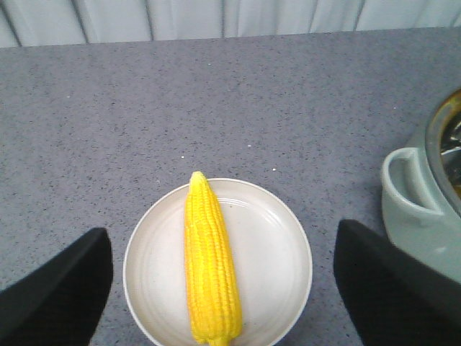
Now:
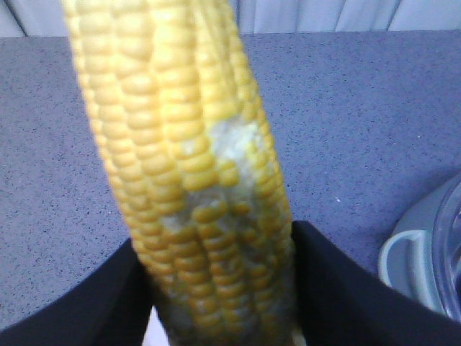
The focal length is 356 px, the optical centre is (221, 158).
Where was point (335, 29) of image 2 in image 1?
[309, 31]
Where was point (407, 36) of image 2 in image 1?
[372, 34]
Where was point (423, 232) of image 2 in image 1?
[416, 149]
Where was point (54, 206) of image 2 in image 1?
[54, 185]
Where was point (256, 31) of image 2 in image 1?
[239, 35]
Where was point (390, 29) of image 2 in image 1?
[357, 29]
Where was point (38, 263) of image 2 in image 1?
[39, 237]
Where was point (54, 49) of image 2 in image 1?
[49, 55]
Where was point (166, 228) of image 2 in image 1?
moved
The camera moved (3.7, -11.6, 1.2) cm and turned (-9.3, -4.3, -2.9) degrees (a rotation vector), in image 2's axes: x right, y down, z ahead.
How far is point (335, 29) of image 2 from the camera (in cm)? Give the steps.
Match in image 1: (309, 31)
Lens distortion: small
Without the rotation = (309, 31) rotated by (9.3, 4.3, 2.9) degrees = (355, -37)
Disparity in y = -37 - 29 = -66 px
Pixels from centre = -37 - 158 = -195 px
Depth = (focal length * move down - pixels from centre * move ahead) / disparity = (356 * (-11.6) - (-195) * 1.2) / (-66) = (-4129.6 - (-234)) / (-66) = -3895.6 / (-66) = 59.0 cm
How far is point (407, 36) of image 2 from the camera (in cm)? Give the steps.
Match in image 1: (372, 34)
Lens distortion: small
Without the rotation = (372, 34) rotated by (9.3, 4.3, 2.9) degrees = (426, -32)
Disparity in y = -32 - 36 = -68 px
Pixels from centre = -32 - 158 = -190 px
Depth = (focal length * move down - pixels from centre * move ahead) / disparity = (356 * (-11.6) - (-190) * 1.2) / (-68) = (-4129.6 - (-228)) / (-68) = -3901.6 / (-68) = 57.4 cm
